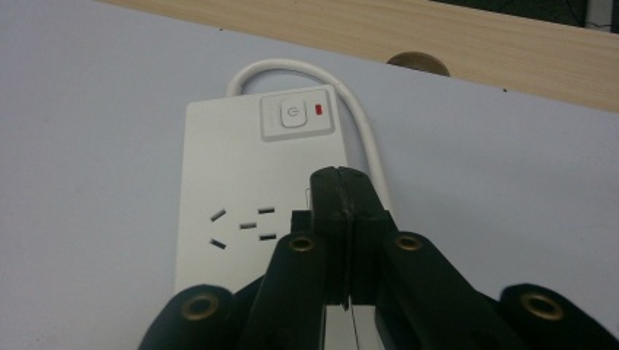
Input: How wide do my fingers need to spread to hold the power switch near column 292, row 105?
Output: The physical width of the power switch near column 292, row 105 comes out to 0.013m.
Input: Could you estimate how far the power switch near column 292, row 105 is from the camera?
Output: Seen from the camera, the power switch near column 292, row 105 lies at a depth of 0.171m.
